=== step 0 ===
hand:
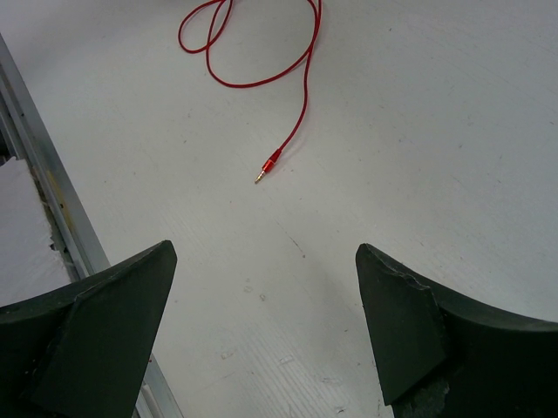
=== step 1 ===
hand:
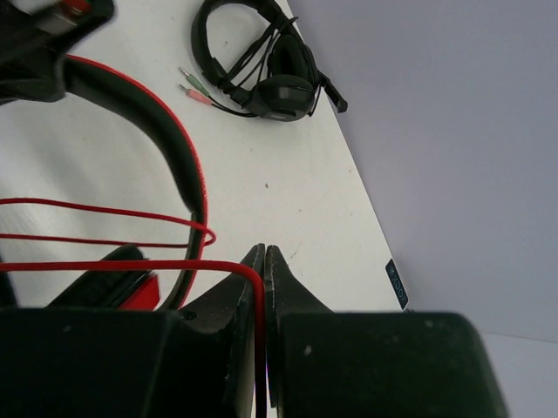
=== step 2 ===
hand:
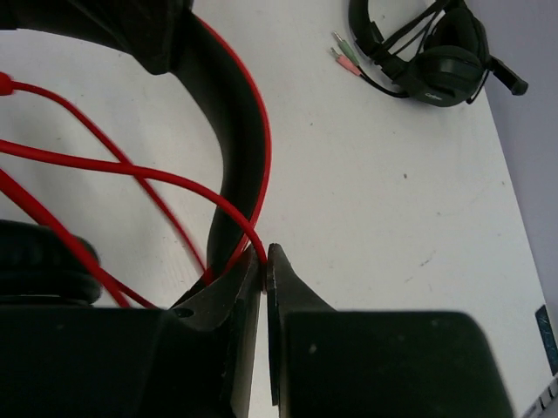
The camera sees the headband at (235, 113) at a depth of 143 millimetres.
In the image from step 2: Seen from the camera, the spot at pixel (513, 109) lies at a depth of 502 millimetres.
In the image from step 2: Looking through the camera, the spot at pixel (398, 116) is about 431 millimetres away.
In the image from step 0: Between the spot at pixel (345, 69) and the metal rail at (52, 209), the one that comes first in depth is the spot at pixel (345, 69).
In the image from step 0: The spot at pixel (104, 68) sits 453 millimetres from the camera.
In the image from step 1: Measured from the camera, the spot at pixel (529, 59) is 418 millimetres away.
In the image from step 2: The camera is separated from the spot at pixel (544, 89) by 464 millimetres.
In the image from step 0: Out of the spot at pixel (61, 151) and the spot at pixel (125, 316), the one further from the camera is the spot at pixel (61, 151).
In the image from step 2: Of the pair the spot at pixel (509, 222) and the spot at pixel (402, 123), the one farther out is the spot at pixel (509, 222).
